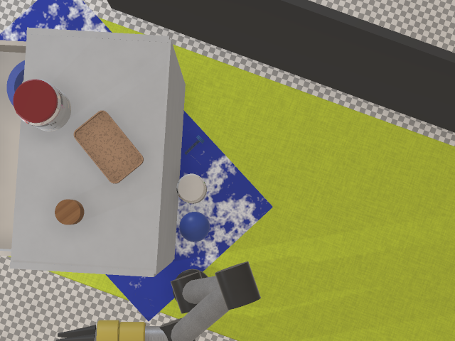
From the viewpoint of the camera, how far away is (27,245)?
1.53 metres

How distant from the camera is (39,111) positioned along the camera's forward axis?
55.83 inches

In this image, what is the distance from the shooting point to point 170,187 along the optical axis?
5.792ft

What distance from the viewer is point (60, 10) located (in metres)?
2.09

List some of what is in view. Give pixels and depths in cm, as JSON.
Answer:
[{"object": "cylinder", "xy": [69, 212], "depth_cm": 149.6}, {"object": "ball", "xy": [194, 226], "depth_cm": 199.9}]

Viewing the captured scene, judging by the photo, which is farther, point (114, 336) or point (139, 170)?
point (114, 336)

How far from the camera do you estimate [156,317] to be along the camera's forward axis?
2.77 metres

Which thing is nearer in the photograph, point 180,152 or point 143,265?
point 143,265

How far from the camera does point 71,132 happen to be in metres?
1.54

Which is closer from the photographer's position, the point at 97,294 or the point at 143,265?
the point at 143,265

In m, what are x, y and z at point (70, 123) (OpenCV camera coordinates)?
(-0.261, -0.078, 1.543)

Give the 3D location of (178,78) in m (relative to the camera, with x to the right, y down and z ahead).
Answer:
(-0.095, -0.180, 1.824)

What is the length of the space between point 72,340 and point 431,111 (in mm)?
1223

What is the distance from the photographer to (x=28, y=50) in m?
1.55

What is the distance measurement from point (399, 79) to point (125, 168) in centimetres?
102.9

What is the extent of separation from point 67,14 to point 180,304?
0.70m

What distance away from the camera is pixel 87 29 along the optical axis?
2.09 metres

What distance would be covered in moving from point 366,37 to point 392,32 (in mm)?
72
